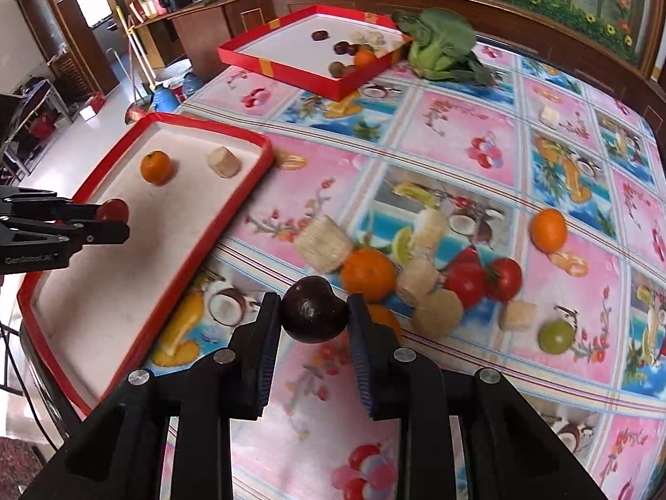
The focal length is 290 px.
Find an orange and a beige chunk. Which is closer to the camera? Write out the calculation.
Orange: at (367, 271), depth ≈ 17.7 cm
Beige chunk: at (222, 161), depth ≈ 25.7 cm
Comparison: 17.7 < 25.7
Answer: orange
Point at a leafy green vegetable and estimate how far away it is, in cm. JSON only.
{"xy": [440, 53], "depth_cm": 29.7}
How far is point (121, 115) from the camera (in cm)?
212.8
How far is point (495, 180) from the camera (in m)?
0.232
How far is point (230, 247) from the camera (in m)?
0.237
